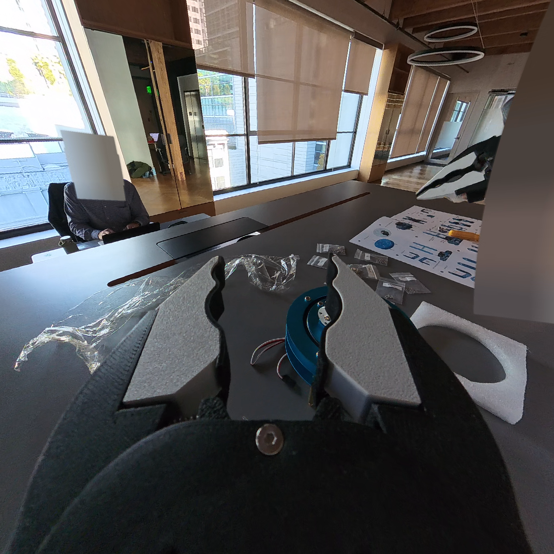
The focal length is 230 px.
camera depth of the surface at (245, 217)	0.66 meters
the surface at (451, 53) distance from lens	4.18 meters
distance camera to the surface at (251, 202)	4.14 meters
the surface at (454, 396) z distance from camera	0.06 meters
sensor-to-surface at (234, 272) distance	0.42 meters
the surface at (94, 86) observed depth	2.11 meters
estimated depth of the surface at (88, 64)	2.01 meters
